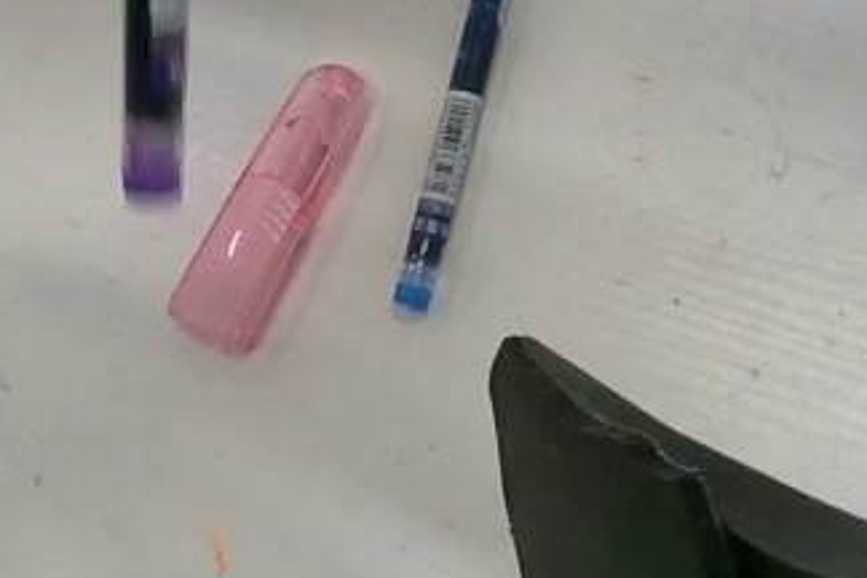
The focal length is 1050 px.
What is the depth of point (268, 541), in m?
0.280
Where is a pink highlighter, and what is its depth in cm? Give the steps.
Position in the image: (239, 271)
Endpoints: (203, 343), (342, 65)
Apparent size = √((342 − 203)² + (343 − 65)²) = 311 px
True size ≈ 8.5 cm
Distance = focal length × true size ÷ apparent size = 1050 × 8.5 ÷ 311 = 28.7 cm
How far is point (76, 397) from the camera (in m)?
0.313
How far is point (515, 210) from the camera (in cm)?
27.1
